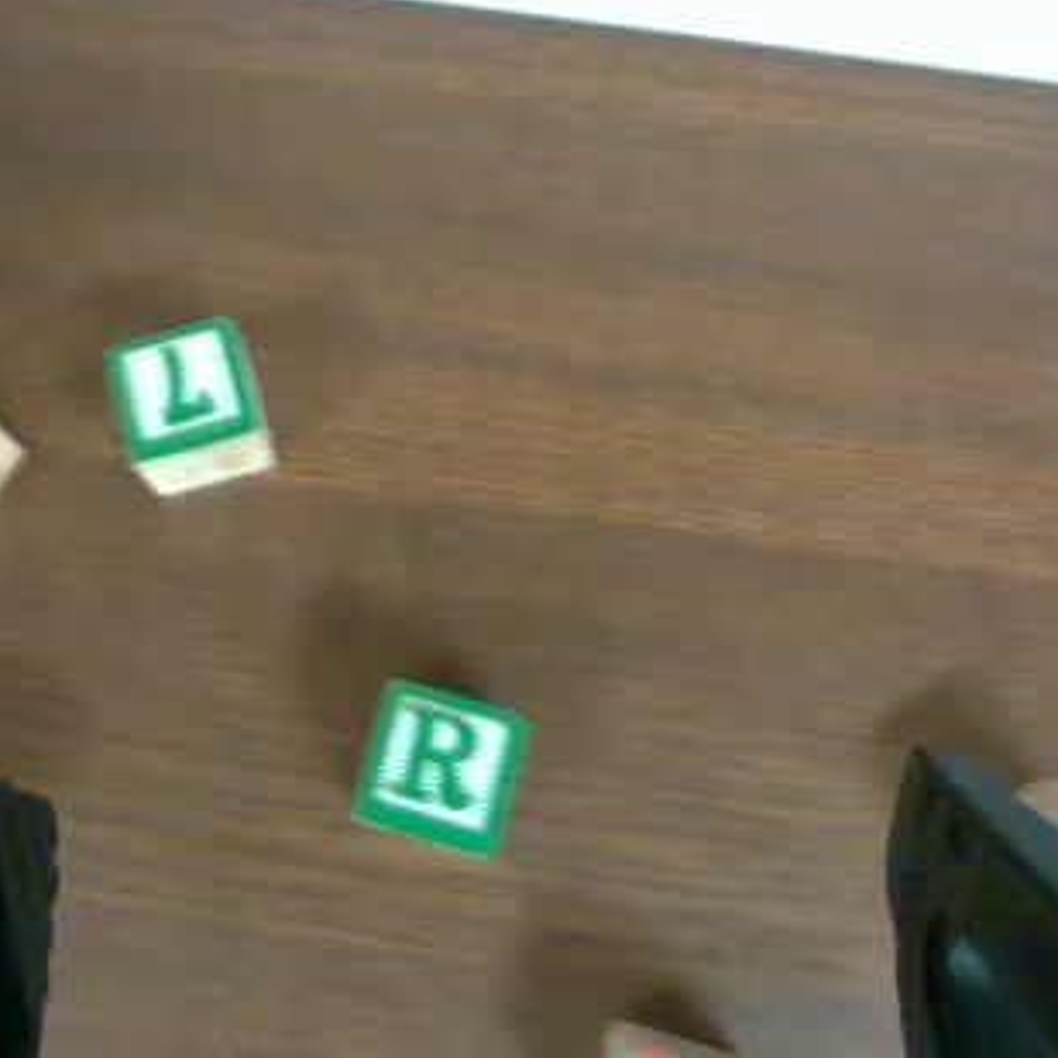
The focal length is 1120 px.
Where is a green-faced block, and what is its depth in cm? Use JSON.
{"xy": [437, 788], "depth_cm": 23.4}
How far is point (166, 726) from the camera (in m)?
0.27
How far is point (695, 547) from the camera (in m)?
0.28
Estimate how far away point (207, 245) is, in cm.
30.5
